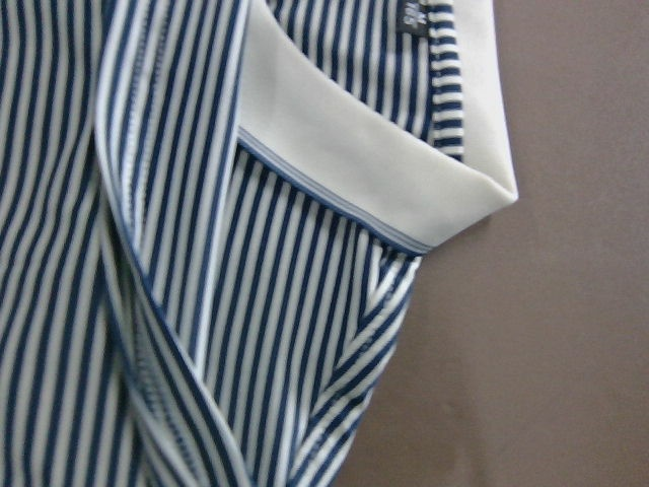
Q1. Could you estimate how far the spot at pixel x=165, y=133 is from the camera, in metres? Just the number.
A1. 0.170

Q2. From the camera, how far is the spot at pixel x=560, y=145, in metres? Just the number.
A2. 0.195

Q3. Compute the depth of the spot at pixel x=339, y=109 in camera coordinates. I need it in metres. Just the number.
A3. 0.181

Q4. What's the depth to the spot at pixel x=560, y=310, in metres? Just the number.
A4. 0.186

Q5. Next, the distance between the spot at pixel x=560, y=310 and the spot at pixel x=464, y=430. I need it in metres. Just the number.
A5. 0.060

Q6. Under 0.093 m from the camera, the spot at pixel x=235, y=206?
A6. No

Q7. What's the depth of the spot at pixel x=464, y=430 in this frame, in metres? Just the number.
A7. 0.176

